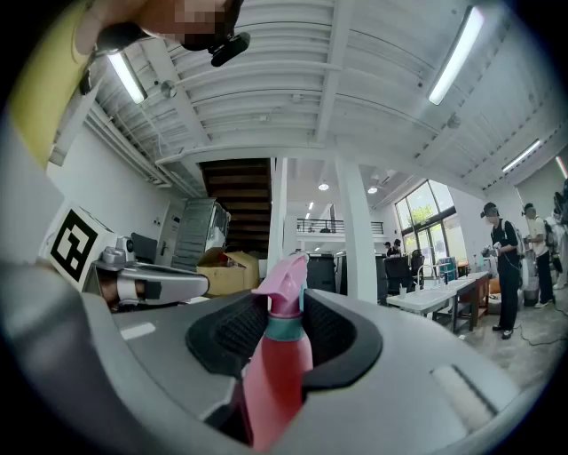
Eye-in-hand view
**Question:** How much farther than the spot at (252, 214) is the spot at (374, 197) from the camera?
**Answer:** 11.0 feet

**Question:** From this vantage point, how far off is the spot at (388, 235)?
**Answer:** 19.3 feet

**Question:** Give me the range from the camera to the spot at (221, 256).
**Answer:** 4.9 feet

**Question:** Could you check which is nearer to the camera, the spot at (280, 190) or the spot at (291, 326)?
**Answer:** the spot at (291, 326)

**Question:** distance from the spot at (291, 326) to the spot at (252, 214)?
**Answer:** 9.1 feet

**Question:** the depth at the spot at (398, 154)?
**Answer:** 5.4 feet

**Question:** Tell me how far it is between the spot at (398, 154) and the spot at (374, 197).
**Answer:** 17.3 feet

